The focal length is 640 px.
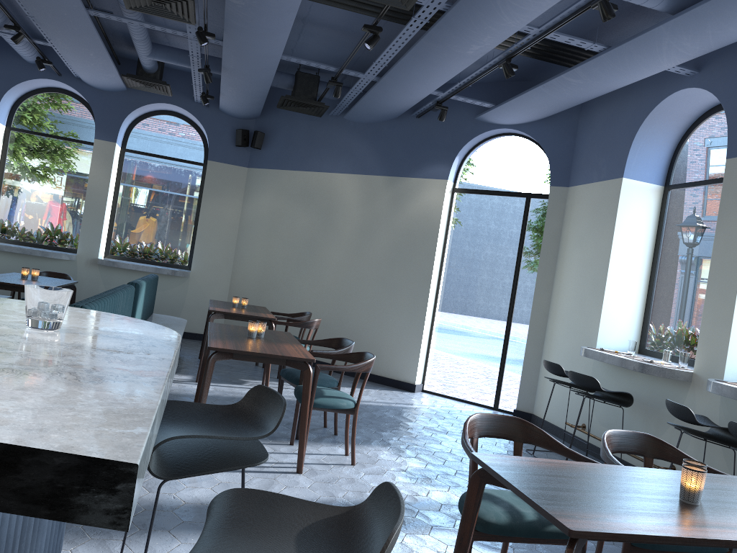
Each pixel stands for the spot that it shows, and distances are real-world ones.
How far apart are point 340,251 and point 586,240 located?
3.33m

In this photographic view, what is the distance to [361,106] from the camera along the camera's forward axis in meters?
7.97

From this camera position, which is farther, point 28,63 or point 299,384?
point 28,63

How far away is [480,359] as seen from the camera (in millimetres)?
7766

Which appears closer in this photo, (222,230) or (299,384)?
(299,384)

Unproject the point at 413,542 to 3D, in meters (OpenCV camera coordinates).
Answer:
(0.24, 1.40, 3.37)

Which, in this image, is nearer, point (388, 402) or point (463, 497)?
point (463, 497)

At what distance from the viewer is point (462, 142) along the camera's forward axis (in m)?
7.88

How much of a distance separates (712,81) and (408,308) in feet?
13.7

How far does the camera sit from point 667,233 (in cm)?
622

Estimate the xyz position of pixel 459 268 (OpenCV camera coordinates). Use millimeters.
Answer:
(1141, -104, 7996)

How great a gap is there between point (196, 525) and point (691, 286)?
4766 millimetres

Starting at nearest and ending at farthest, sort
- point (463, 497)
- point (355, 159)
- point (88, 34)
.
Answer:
point (463, 497), point (88, 34), point (355, 159)

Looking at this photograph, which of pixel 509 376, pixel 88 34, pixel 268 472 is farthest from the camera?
pixel 509 376

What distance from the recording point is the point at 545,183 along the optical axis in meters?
7.53

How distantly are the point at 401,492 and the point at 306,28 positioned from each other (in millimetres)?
5034

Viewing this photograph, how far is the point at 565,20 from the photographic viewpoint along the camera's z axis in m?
4.76

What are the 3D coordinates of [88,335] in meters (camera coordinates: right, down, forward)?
(-0.70, 0.15, 1.59)

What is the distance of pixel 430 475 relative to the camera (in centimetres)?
460

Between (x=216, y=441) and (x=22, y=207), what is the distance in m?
8.90

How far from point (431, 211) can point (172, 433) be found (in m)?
6.53

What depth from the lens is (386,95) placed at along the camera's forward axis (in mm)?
7205

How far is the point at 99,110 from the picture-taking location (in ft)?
29.9
